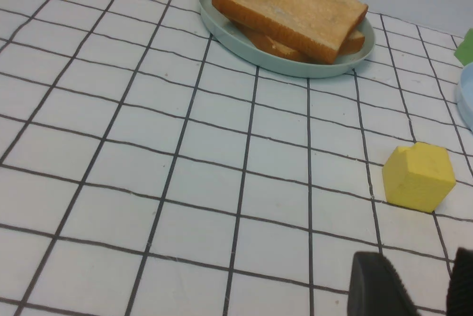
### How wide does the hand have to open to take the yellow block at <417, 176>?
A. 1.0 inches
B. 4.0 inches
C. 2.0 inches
C. 2.0 inches

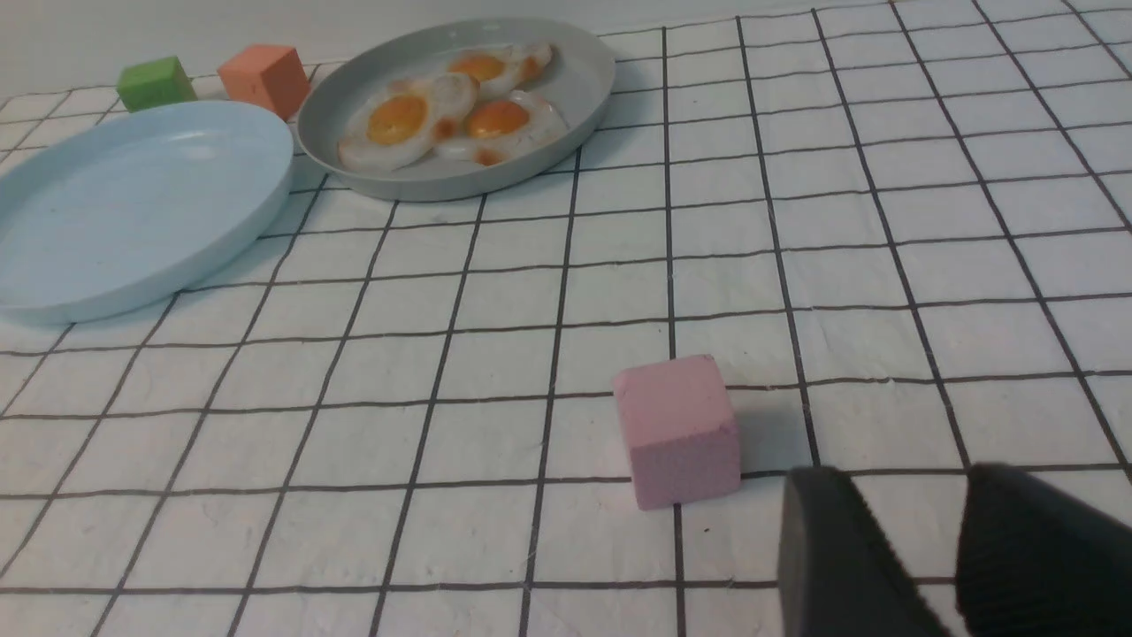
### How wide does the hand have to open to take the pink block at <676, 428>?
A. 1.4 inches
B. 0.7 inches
A. 1.4 inches

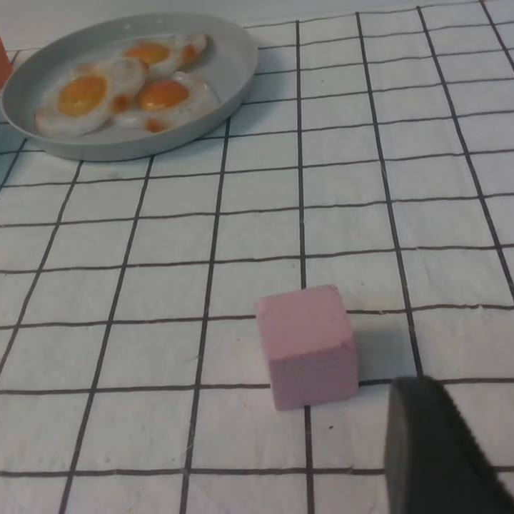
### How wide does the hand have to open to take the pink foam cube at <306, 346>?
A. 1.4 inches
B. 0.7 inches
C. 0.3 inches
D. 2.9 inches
A. 1.4 inches

